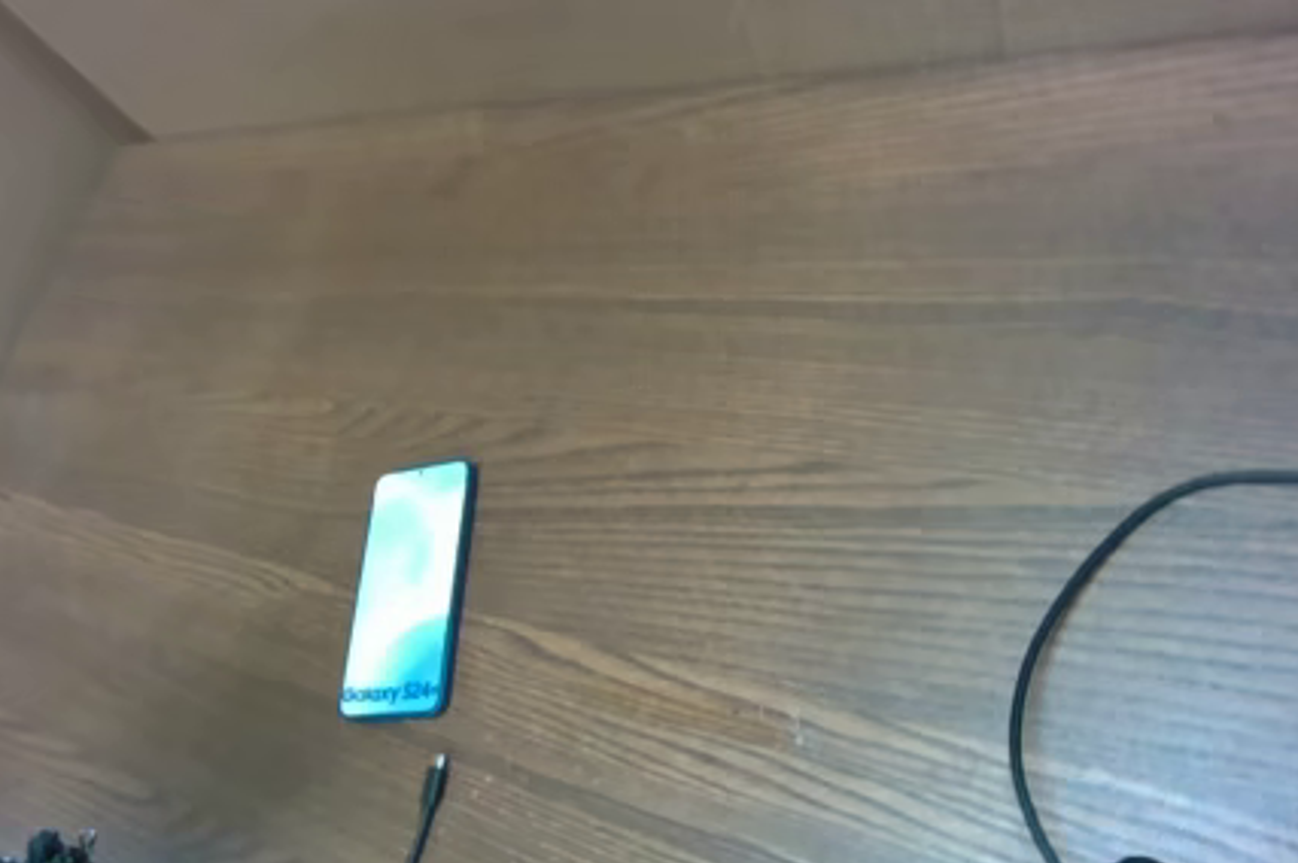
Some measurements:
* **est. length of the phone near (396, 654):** 16 centimetres.
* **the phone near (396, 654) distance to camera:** 57 centimetres.
